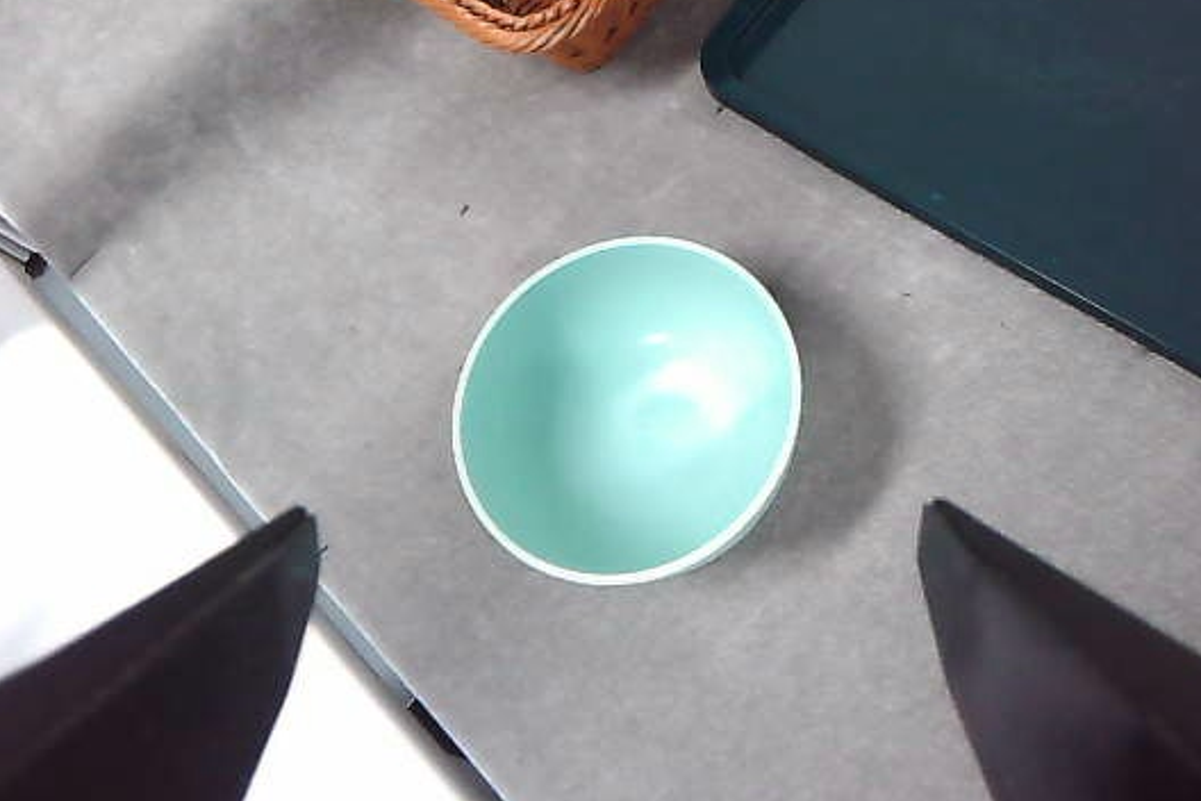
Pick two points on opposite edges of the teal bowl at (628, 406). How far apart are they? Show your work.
True size ≈ 12.3 cm
Edge pixels: (453, 410), (799, 410)
Apparent size = 799 − 453 = 346 px
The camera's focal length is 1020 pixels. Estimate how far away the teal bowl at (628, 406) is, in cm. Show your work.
Depth = focal length × true size ÷ apparent size = 1020 × 12.3 ÷ 346 = 36.3 cm
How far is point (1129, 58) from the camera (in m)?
0.390
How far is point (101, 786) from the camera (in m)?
0.080
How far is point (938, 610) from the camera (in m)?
0.116
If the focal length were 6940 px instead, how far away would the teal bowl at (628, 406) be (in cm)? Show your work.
Depth = focal length × true size ÷ apparent size = 6940 × 12.3 ÷ 346 = 246.7 cm
